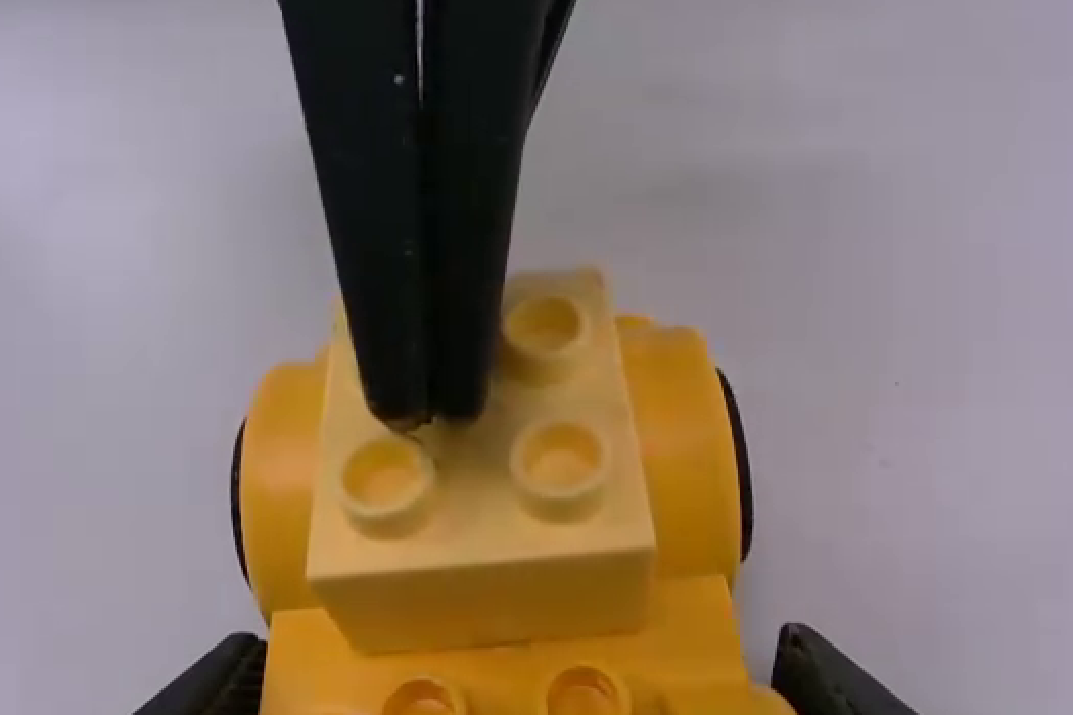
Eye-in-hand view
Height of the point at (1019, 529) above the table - 0.000 m
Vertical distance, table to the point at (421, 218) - 0.065 m
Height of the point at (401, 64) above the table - 0.075 m
